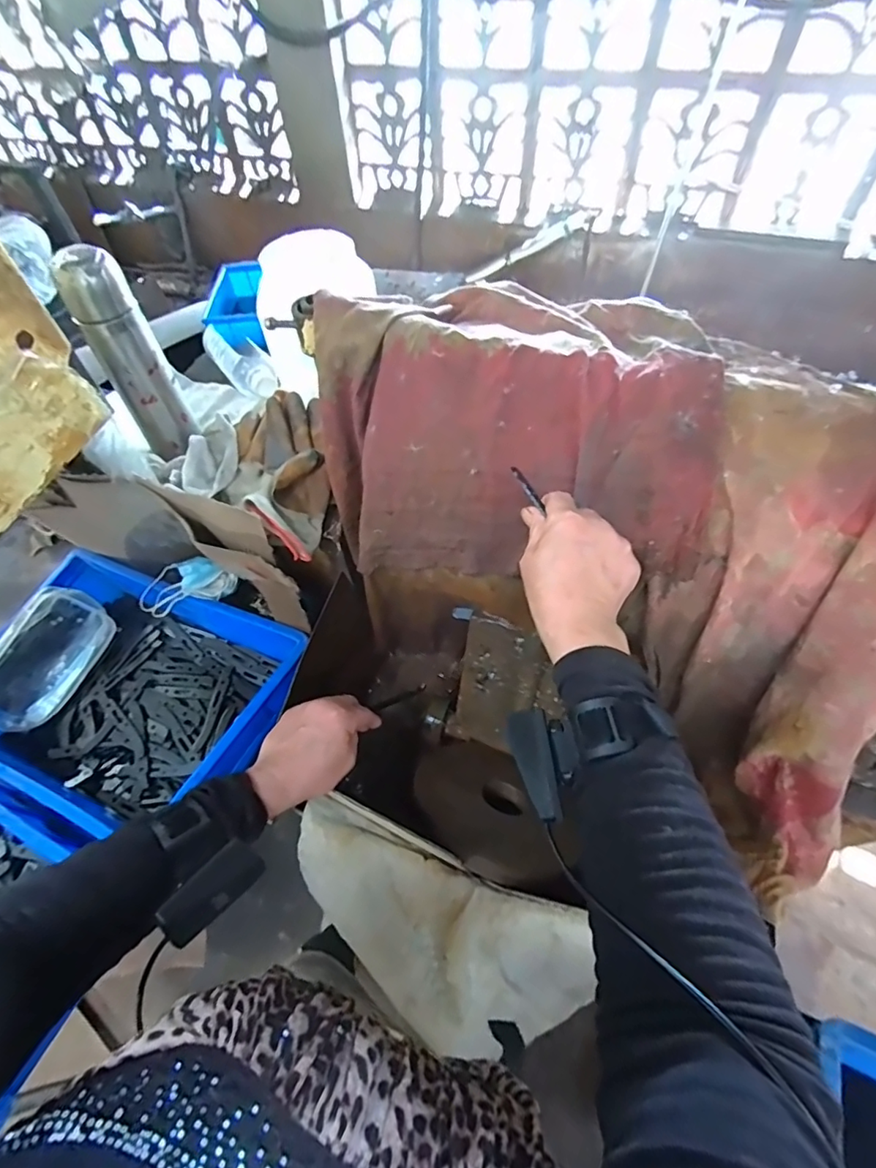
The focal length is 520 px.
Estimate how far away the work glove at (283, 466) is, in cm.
60.5
